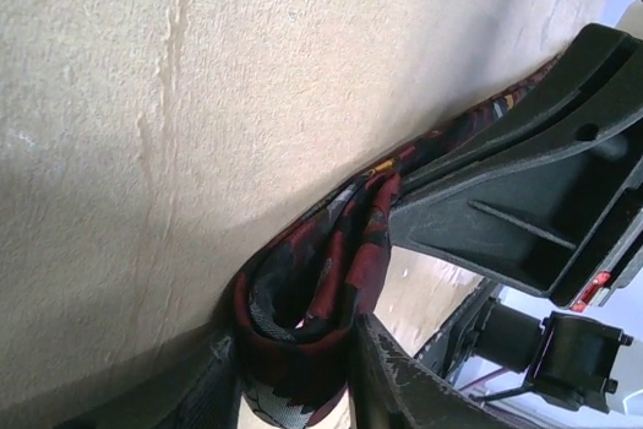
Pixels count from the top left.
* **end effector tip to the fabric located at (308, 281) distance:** 14 mm
